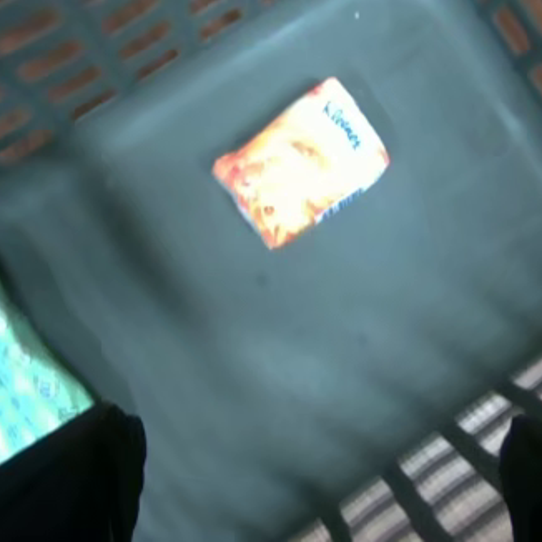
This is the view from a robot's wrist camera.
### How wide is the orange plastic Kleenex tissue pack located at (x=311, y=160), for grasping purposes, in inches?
About 2.1 inches.

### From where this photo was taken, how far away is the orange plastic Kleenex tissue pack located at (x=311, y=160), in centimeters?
About 26.0 centimeters.

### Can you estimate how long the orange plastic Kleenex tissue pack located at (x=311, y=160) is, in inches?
About 3.0 inches.

